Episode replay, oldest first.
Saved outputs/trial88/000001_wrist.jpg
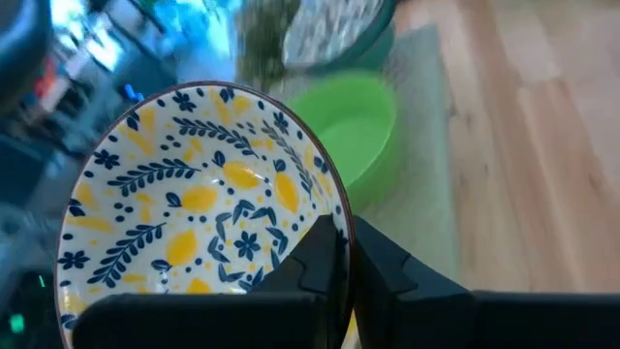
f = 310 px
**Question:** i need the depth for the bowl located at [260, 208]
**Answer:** 14.1 centimeters.

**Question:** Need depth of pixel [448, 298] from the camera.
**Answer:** 4.1 centimeters.

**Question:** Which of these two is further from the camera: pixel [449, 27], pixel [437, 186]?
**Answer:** Pixel [449, 27].

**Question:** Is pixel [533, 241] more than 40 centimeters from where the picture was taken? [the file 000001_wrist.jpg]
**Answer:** Nope.

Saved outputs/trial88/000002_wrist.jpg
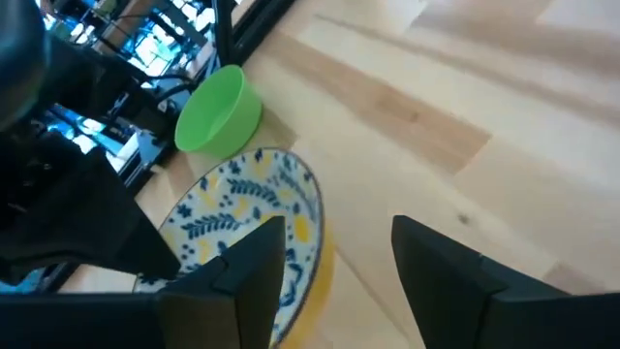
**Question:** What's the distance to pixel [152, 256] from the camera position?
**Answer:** 17.9 centimeters.

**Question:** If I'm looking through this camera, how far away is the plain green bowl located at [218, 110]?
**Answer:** 42.0 centimeters.

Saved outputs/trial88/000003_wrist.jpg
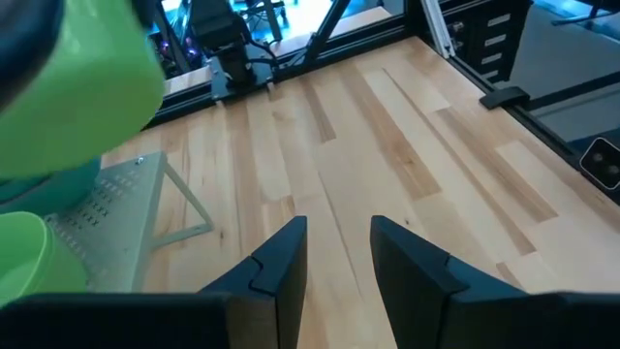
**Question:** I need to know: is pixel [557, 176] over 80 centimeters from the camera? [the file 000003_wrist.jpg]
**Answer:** Nope.

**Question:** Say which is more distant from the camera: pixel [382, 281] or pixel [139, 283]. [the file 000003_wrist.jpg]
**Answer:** Pixel [139, 283].

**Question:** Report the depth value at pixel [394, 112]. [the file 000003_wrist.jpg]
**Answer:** 49.0 centimeters.

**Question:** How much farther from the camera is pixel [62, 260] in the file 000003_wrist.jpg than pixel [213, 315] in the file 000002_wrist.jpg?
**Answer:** 16.1 centimeters.

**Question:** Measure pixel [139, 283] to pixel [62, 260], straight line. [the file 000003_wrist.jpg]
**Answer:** 5.2 centimeters.

